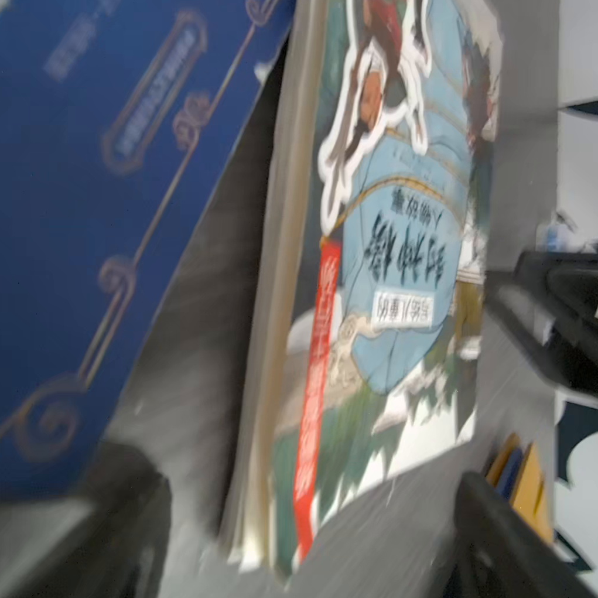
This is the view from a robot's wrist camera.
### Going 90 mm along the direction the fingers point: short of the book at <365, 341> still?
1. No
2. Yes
1

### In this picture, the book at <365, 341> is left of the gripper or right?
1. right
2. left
1

